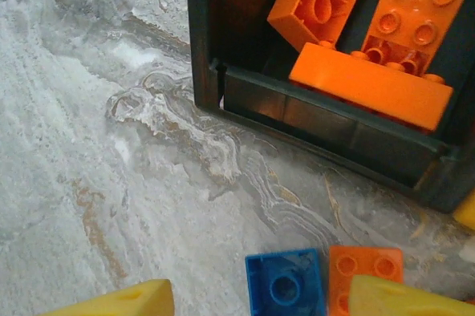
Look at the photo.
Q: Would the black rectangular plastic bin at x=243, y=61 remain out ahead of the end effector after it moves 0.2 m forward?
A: No.
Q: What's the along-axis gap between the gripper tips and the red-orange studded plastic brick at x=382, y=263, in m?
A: Roughly 0.04 m.
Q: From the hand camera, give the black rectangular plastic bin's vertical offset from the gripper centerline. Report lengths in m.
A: 0.06 m up.
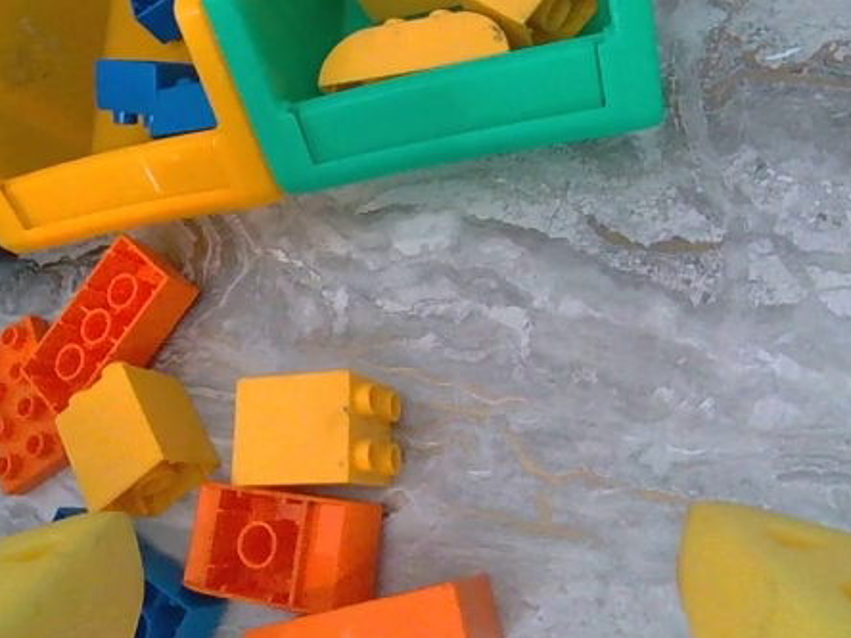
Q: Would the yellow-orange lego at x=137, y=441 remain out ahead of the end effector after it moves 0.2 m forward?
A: No.
